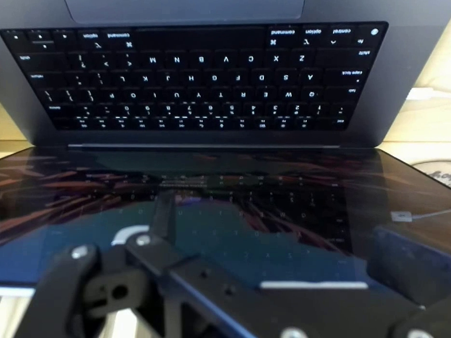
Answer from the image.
The span of the keyboard @ column 193, row 78 along its longest direction is 276 mm.
The keyboard @ column 193, row 78 sits 287 mm from the camera.
The laptop @ column 212, row 97 sits 303 mm from the camera.
